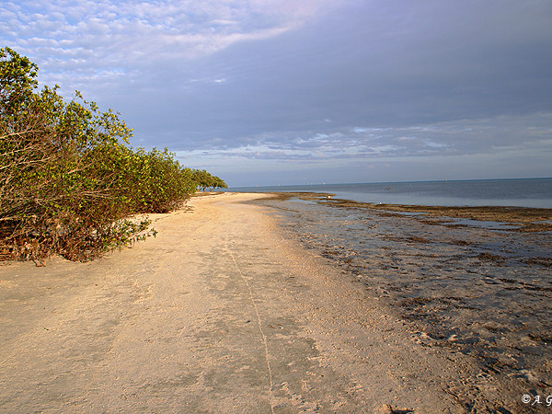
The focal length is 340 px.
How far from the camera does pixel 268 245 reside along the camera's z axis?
13.2 metres

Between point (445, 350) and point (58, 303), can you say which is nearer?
point (445, 350)

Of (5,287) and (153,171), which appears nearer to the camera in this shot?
(5,287)

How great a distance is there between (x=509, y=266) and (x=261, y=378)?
30.0ft

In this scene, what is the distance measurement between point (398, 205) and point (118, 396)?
3772 centimetres

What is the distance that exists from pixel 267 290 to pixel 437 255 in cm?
698

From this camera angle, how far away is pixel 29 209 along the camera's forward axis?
25.6ft

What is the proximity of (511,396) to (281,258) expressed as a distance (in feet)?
24.8

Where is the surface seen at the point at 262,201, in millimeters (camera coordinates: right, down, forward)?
(-2044, -905, 52742)

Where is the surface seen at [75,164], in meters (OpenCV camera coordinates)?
(-4.88, -1.04, 8.40)

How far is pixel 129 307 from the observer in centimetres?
626

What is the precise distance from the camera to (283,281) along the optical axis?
813 centimetres

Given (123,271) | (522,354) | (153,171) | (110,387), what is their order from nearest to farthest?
1. (110,387)
2. (522,354)
3. (123,271)
4. (153,171)

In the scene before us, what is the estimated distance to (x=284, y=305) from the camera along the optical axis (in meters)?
6.48

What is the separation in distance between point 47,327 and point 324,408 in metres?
4.47

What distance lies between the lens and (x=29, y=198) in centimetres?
720

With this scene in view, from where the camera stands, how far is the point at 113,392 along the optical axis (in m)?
3.69

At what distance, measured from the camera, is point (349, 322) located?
5760 mm

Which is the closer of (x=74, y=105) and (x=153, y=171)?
(x=74, y=105)

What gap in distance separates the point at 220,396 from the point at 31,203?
6.66m

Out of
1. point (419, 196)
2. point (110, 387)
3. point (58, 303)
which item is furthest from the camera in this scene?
point (419, 196)

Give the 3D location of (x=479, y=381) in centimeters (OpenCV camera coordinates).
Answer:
(243, 208, 400)

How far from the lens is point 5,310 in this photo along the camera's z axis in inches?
231
